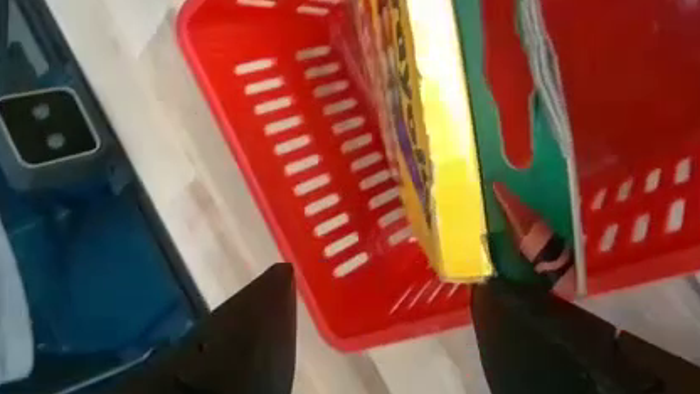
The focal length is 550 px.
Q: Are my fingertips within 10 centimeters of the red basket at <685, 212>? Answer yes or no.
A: yes
